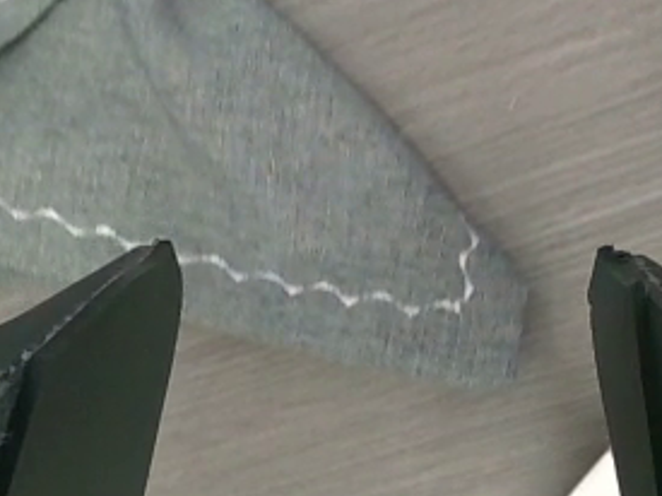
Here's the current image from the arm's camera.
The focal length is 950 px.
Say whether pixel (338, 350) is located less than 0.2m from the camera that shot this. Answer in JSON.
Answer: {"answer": false}
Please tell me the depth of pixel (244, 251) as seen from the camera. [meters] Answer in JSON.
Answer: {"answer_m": 0.32}
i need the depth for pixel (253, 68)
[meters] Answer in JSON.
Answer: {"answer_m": 0.32}
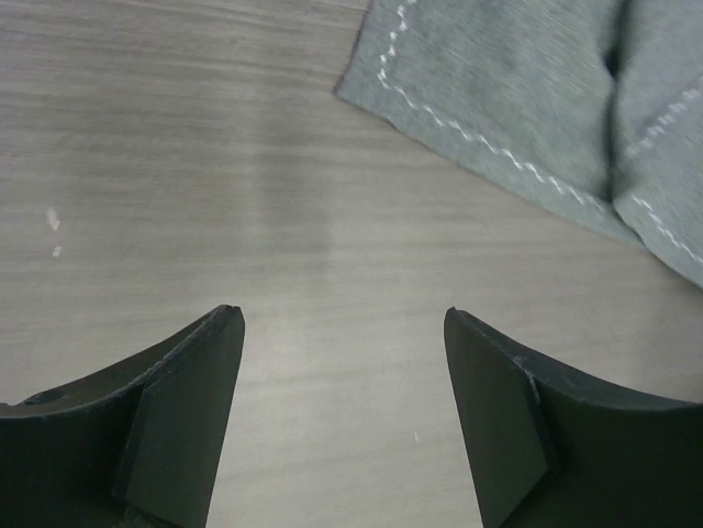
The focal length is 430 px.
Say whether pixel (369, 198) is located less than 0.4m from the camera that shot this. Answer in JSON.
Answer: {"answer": true}
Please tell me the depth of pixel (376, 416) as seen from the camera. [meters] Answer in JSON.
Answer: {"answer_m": 0.31}
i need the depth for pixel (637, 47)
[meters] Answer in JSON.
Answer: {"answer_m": 0.32}
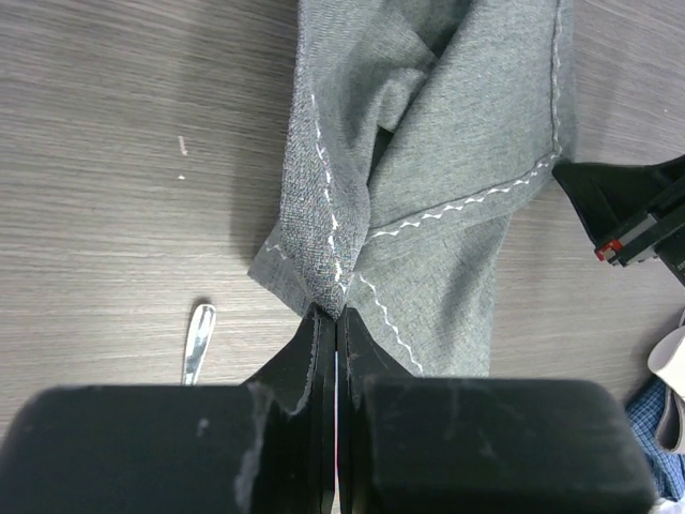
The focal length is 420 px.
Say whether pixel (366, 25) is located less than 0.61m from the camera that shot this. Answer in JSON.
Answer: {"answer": true}
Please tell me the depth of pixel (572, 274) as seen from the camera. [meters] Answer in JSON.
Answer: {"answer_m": 0.42}
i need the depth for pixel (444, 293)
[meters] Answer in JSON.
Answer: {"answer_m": 0.34}
